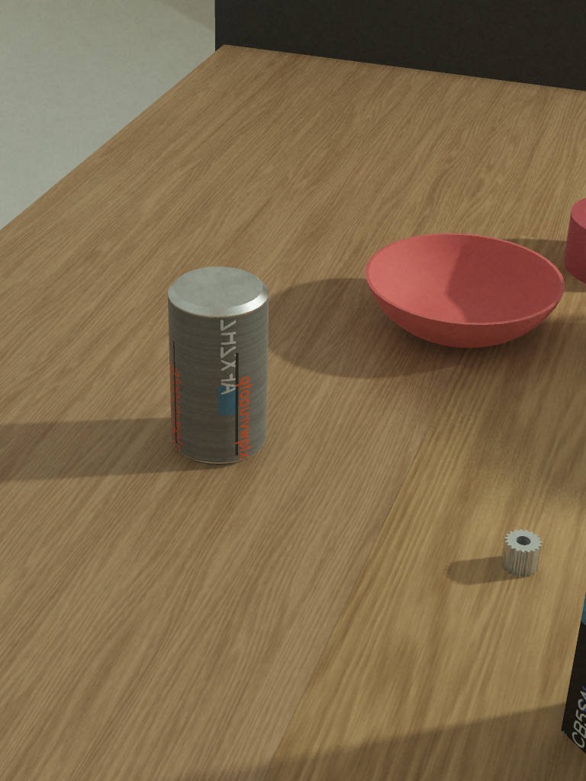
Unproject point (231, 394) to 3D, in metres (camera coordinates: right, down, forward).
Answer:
(-0.040, 0.003, 0.898)

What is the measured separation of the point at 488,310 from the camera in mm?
1120

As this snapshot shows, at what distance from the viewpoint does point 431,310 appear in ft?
3.666

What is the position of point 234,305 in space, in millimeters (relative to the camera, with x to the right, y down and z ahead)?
(-37, -54, 870)

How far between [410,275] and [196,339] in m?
0.310

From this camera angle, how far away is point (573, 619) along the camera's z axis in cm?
80.6

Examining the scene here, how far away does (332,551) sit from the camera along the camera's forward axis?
33.65 inches

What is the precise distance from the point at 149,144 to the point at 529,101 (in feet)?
1.471

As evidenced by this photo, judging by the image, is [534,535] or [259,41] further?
[259,41]

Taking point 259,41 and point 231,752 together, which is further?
point 259,41

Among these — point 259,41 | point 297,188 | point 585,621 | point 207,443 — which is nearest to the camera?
point 585,621

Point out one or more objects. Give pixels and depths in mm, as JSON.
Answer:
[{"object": "can", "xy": [218, 364], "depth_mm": 884}]

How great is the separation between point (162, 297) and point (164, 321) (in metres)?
0.042

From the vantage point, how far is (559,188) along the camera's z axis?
4.416 feet

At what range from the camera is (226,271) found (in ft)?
2.986

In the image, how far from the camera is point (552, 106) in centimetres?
154.3

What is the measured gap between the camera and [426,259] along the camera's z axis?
1.145m

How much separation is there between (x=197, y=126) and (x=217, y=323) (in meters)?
0.643
